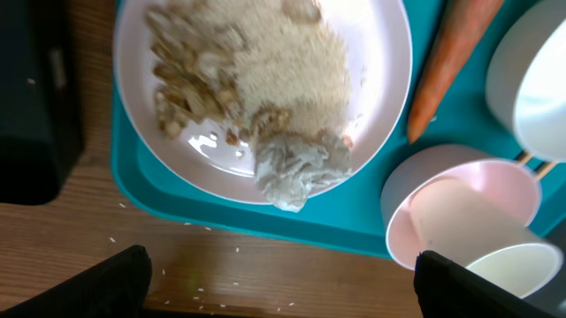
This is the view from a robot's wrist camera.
Operator: gripper right or left of the pink bowl located at <496, 176>?
1: right 2: left
Robot: 2
Operator: Tell me whether the carrot located at <469, 13> needs to go down or up in the image to reach the teal tray located at <339, 222>.
1: up 2: down
Robot: 2
Operator: Relative to the camera, is the teal tray located at <339, 222> closer or farther than the carrot located at <469, 13>?
1: closer 2: farther
Robot: 2
Operator: Toward which side of the frame must the pink bowl located at <496, 176> be moved to get to the teal tray located at <339, 222>? Select left or right.
1: right 2: left
Robot: 2
Operator: in the photo, does the carrot located at <469, 13> have to go down or up to get to the plate located at <209, 162>?
1: down 2: up
Robot: 1
Operator: Which horizontal direction in the frame leads the pink bowl located at <496, 176> to the plate located at <209, 162>?
1: right 2: left
Robot: 2
Operator: The plate located at <209, 162> stays where it is. Does the carrot located at <469, 13> need to be moved left or right to reach it?
1: left 2: right
Robot: 1
